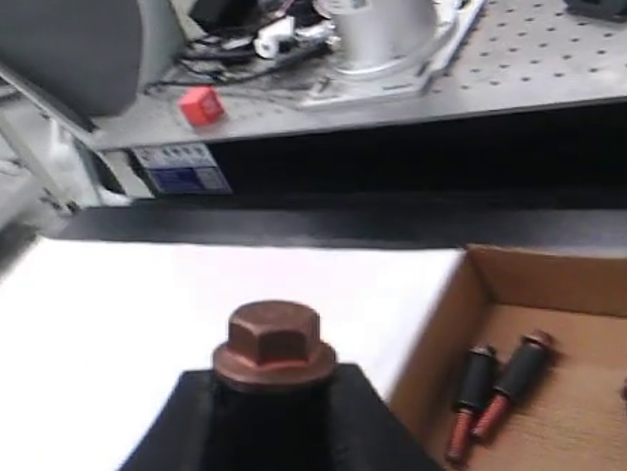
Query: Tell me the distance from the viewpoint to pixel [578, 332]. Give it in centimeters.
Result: 43.6 cm
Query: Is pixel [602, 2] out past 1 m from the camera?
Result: nope
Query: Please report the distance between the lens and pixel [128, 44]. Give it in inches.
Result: 45.6 in
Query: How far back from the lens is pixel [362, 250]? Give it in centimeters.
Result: 58.1 cm
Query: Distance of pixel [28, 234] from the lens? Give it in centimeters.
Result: 257.7 cm
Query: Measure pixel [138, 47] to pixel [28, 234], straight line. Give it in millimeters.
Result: 1652 mm
